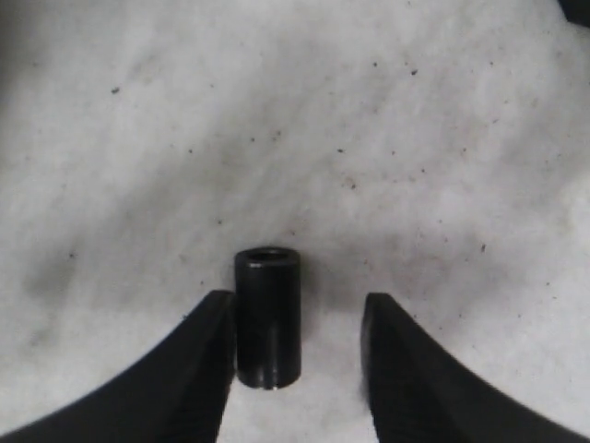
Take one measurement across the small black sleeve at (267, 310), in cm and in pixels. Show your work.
True size: about 3.6 cm
Edges: (267, 246), (267, 389)
Size in pixels = 389 - 246 = 143 px
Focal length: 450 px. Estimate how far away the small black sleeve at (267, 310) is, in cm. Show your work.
Depth = focal length * true size / size in pixels = 450 * 3.6 / 143 = 11.3 cm
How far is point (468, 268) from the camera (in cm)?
13.7
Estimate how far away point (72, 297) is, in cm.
12.1
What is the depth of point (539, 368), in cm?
14.6
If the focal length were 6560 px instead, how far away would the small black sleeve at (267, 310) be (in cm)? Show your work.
Depth = focal length * true size / size in pixels = 6560 * 3.6 / 143 = 165.1 cm
